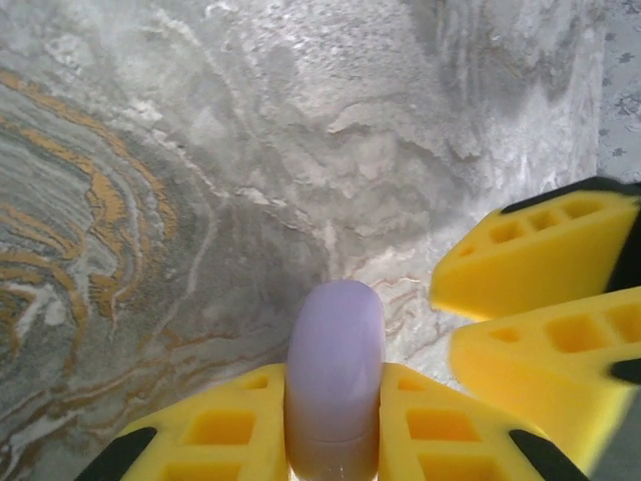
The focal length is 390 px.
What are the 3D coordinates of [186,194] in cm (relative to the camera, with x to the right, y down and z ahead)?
(-3.0, -1.1, 9.1)

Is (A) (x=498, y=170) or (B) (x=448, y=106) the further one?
(A) (x=498, y=170)

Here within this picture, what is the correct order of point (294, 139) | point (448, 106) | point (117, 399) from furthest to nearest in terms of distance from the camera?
1. point (448, 106)
2. point (294, 139)
3. point (117, 399)

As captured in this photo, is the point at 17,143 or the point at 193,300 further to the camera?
the point at 193,300

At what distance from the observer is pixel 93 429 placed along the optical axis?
0.081 meters

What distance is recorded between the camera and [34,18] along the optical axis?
6.7cm

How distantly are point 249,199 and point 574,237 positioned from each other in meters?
0.087

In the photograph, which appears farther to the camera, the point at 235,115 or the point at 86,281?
the point at 235,115

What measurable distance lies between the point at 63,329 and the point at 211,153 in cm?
4.9

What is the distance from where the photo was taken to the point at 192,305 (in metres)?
0.095

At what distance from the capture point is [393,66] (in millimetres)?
145

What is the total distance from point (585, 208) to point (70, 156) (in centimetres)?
12.7

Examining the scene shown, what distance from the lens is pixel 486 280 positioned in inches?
4.40

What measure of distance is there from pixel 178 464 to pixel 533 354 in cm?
7.0

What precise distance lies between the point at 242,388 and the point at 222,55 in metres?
0.076

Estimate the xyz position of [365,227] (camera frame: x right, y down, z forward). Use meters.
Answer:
(0.017, -0.005, 0.142)

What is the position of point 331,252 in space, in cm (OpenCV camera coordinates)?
(0.4, 0.4, 13.0)

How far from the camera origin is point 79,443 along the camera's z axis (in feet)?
0.260

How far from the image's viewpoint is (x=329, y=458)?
0.247 ft

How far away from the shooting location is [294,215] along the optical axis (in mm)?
116

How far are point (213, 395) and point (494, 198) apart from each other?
210 mm

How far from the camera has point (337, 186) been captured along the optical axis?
129 mm

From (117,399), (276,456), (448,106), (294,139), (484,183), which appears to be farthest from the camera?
(484,183)
